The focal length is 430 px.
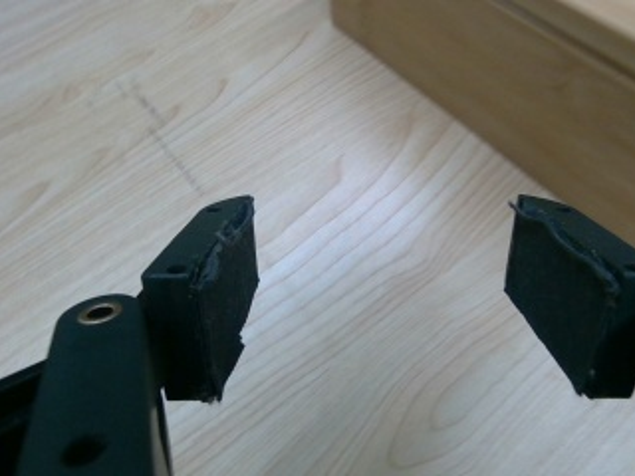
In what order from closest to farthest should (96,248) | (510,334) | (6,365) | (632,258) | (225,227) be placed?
(632,258) < (225,227) < (510,334) < (6,365) < (96,248)

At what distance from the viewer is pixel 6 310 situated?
0.21m

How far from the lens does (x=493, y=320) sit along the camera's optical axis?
182mm

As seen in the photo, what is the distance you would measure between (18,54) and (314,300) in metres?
0.28

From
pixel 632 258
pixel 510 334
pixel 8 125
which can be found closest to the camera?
pixel 632 258

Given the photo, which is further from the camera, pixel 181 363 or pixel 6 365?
pixel 6 365

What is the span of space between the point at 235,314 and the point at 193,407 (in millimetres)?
110

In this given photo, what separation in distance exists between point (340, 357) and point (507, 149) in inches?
5.30

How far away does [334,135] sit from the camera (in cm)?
24.1

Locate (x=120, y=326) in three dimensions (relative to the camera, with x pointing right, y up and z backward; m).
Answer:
(-0.031, -0.014, -0.071)

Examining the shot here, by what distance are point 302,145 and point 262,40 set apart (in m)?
0.10

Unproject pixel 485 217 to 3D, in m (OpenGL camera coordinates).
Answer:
(0.083, 0.010, -0.206)

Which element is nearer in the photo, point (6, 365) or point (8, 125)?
point (6, 365)

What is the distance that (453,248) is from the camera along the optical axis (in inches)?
7.89

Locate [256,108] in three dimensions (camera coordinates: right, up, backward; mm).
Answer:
(-35, 77, -258)

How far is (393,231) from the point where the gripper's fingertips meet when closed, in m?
0.10

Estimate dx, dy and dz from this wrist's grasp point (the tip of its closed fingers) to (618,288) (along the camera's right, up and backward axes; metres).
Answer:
(0.031, -0.006, 0.042)

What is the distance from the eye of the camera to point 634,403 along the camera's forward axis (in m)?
0.16

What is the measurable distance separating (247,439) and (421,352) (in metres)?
0.08

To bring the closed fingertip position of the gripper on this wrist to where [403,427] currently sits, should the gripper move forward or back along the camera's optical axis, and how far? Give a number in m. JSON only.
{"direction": "forward", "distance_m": 0.058}

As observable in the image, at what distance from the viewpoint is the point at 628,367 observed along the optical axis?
7.2 cm

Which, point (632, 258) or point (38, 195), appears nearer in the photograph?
point (632, 258)

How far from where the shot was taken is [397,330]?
0.19 m

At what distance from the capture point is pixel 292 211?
0.727 feet

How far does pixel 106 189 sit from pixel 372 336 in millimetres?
164

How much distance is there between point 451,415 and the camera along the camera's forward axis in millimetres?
167

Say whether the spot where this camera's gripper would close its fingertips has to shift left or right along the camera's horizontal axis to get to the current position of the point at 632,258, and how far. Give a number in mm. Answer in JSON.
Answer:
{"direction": "right", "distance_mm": 36}
